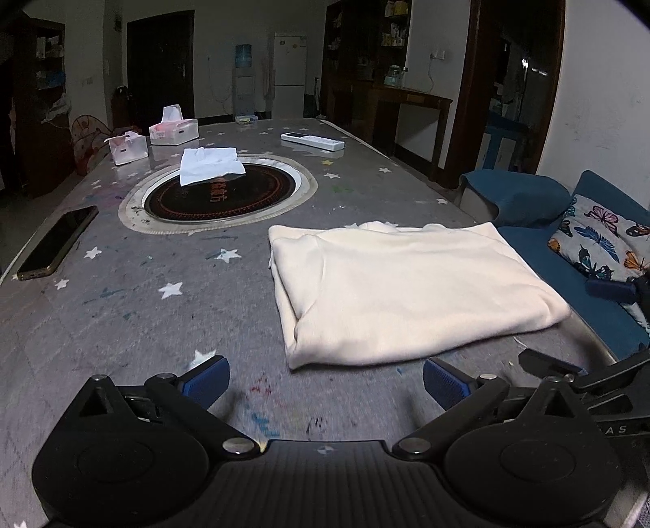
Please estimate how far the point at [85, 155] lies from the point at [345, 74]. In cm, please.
About 367.8 centimeters.
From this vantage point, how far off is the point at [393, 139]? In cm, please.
About 290.4 centimeters.
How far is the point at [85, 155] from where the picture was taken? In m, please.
About 2.498 meters.
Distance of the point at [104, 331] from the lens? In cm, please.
About 20.1 centimeters.
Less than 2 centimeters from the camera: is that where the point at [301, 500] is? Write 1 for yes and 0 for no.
0
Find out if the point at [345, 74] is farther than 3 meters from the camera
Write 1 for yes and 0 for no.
1
